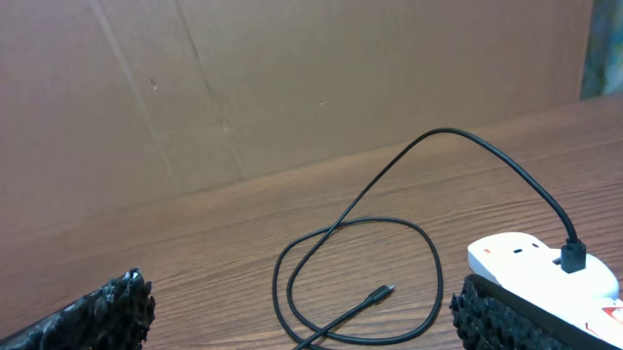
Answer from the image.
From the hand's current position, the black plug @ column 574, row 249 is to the right.
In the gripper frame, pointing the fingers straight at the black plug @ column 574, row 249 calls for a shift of 6.9 in to the right and 2.4 in down.
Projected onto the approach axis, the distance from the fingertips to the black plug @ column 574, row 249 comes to 3.8 in.
